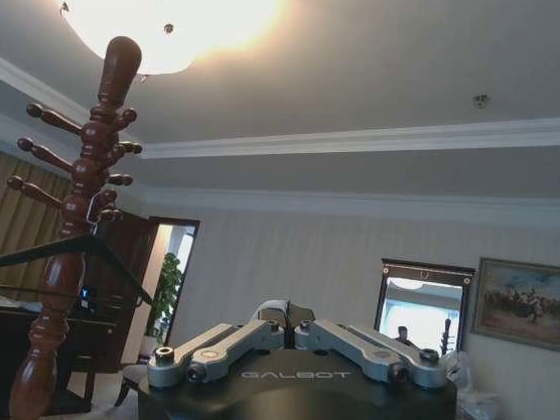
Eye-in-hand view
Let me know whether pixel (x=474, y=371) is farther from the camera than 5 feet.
Yes
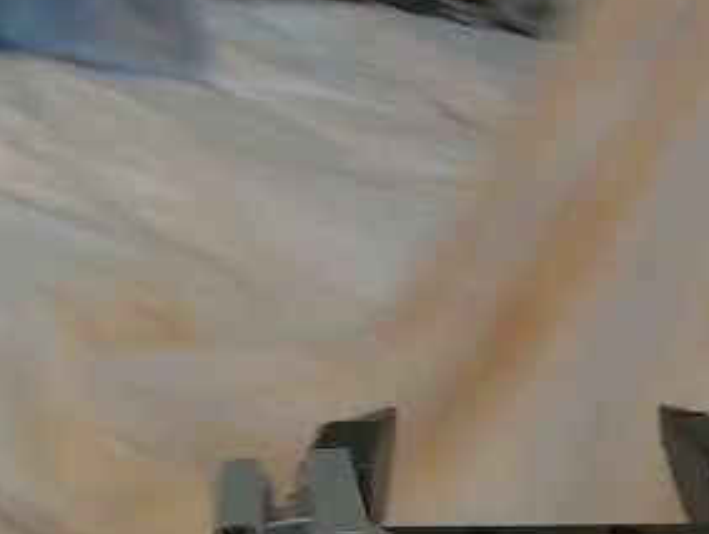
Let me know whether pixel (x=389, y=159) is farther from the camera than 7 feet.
No
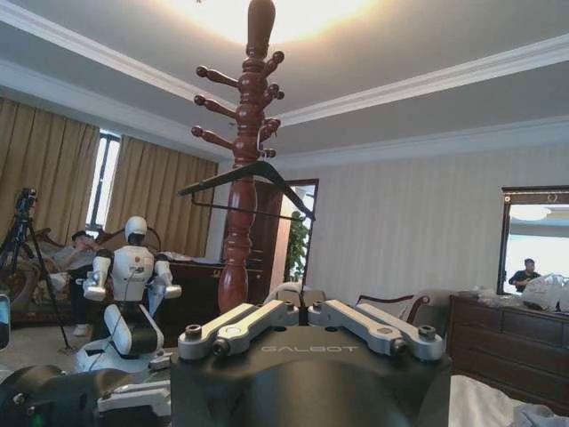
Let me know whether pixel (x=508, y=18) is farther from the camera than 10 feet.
No
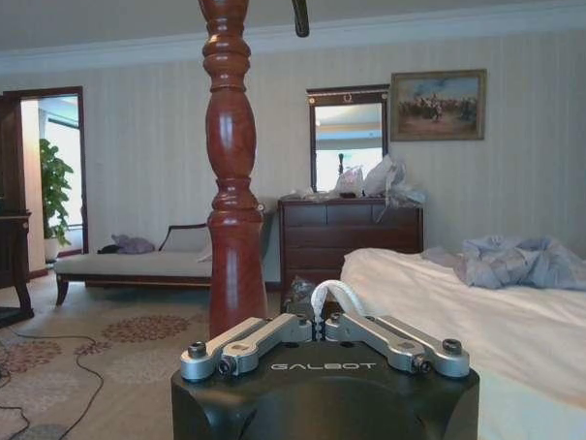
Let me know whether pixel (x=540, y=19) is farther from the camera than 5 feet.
Yes
